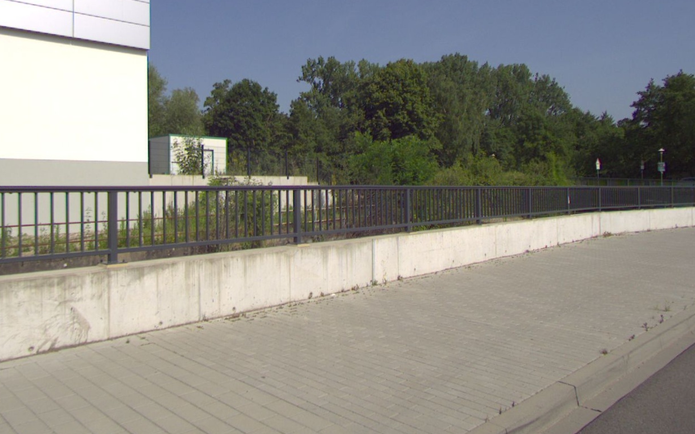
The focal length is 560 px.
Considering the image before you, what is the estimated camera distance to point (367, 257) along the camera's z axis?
25.0ft

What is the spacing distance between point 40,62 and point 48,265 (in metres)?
6.68

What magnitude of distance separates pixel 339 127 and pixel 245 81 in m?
18.1

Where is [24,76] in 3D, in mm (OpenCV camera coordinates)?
(-9125, -3826, 14584)

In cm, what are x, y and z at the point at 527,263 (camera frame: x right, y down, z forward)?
(298, 74, 999)

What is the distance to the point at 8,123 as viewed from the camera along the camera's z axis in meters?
14.3

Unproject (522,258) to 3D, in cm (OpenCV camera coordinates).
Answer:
(306, 70, 1054)

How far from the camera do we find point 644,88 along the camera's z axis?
269 feet

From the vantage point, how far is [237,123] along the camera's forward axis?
69.1m

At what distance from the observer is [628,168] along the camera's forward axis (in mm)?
78977

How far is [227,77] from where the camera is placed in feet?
225

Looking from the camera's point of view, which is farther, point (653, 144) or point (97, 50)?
point (653, 144)

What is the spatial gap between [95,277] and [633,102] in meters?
86.0

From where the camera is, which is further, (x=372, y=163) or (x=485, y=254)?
(x=372, y=163)

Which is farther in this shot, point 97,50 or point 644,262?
point 97,50

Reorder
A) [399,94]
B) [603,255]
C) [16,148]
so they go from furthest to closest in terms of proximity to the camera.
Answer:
[399,94]
[16,148]
[603,255]

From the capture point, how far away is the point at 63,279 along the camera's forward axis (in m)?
11.8

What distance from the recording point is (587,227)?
49.1ft

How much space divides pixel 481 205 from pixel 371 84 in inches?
2695

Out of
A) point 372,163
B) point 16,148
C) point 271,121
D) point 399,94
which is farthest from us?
point 399,94

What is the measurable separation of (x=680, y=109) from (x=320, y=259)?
83.7m

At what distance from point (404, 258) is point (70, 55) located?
12586 millimetres

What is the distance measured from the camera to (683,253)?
1168 centimetres
